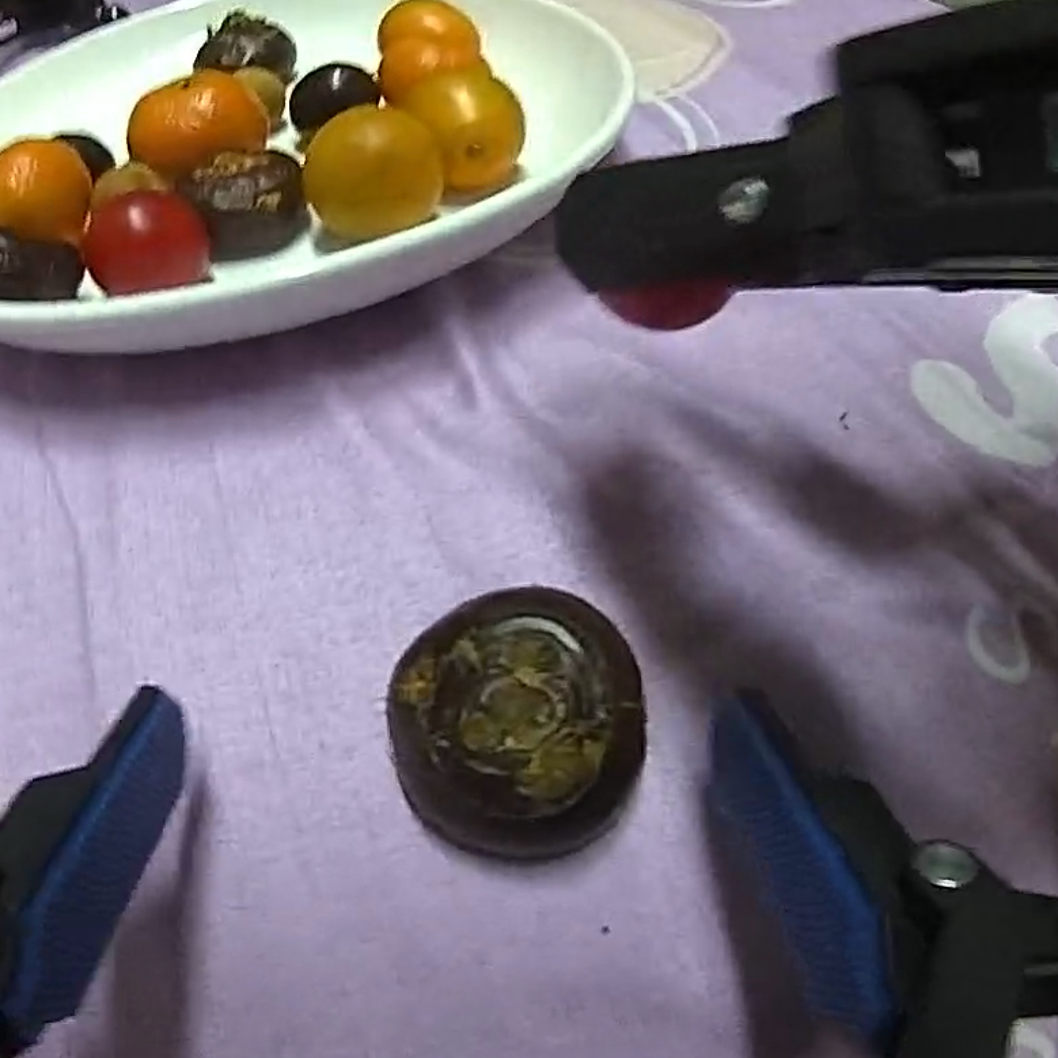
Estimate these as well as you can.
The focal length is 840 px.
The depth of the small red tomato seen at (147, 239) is 19.1 cm.
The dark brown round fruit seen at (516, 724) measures 3.8 cm across.
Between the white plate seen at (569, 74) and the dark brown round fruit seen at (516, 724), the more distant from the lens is the white plate.
